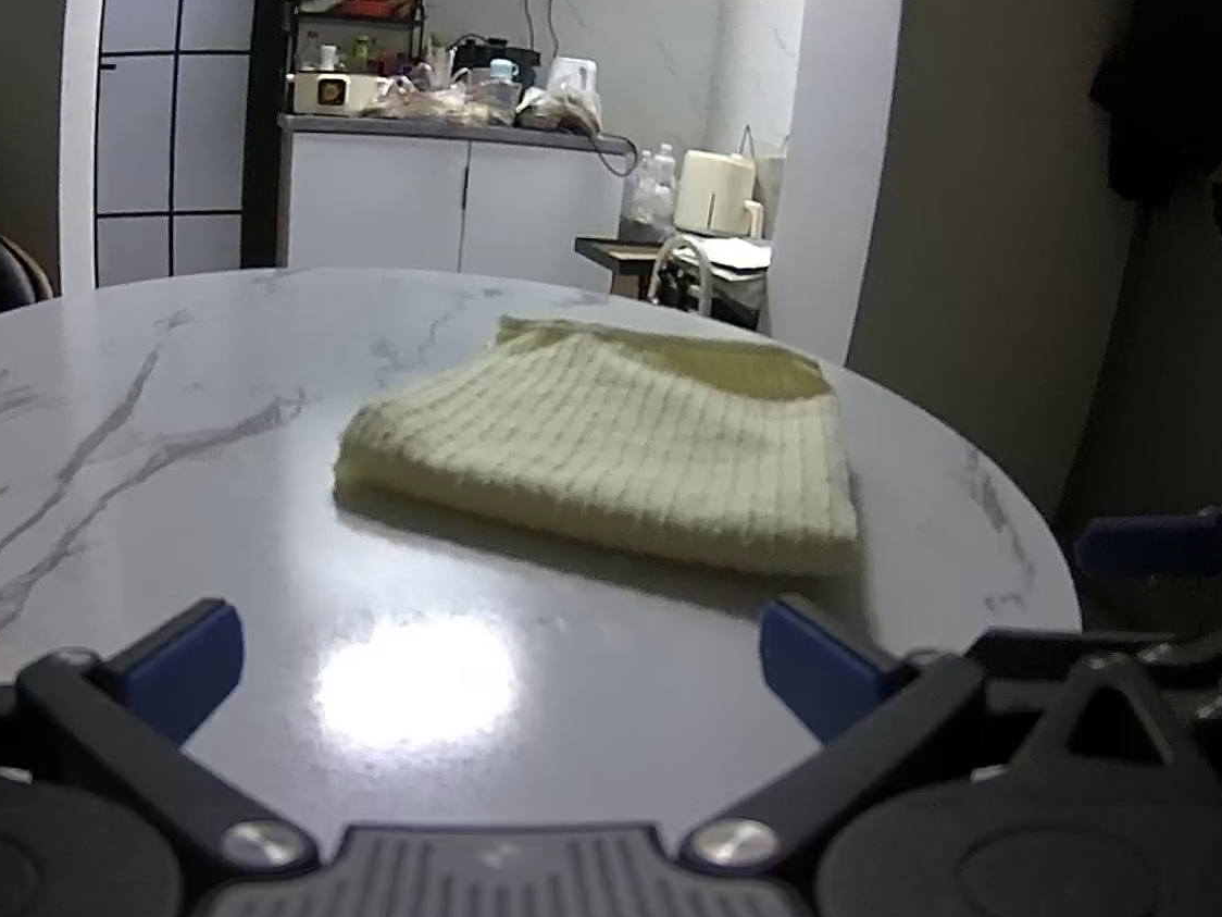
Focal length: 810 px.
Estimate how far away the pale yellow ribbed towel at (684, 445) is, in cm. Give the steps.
Physical span: about 16.6 cm
Endpoints: (396, 392), (850, 476)
Span in pixels = sqrt((850 - 396)^2 + (476 - 392)^2) = 462 px
Depth = focal length * physical span / span in pixels = 810 * 16.6 / 462 = 29.1 cm
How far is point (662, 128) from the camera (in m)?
2.79
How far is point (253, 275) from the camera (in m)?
0.56
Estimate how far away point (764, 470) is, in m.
0.27
